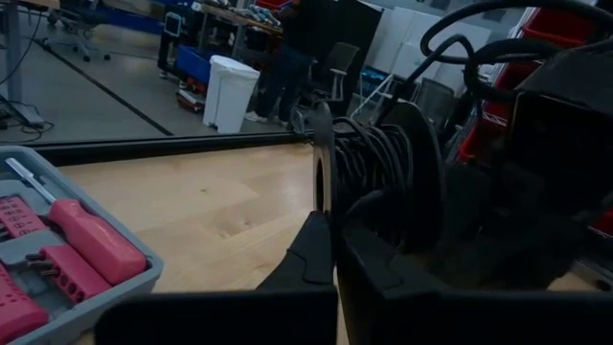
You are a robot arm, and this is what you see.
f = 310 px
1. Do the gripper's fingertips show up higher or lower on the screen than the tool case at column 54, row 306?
higher
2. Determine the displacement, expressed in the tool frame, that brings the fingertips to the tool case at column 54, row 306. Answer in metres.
0.154 left / 0.074 down / 0.041 forward
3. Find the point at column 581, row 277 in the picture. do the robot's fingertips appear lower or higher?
higher
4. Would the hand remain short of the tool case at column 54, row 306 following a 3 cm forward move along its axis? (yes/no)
yes
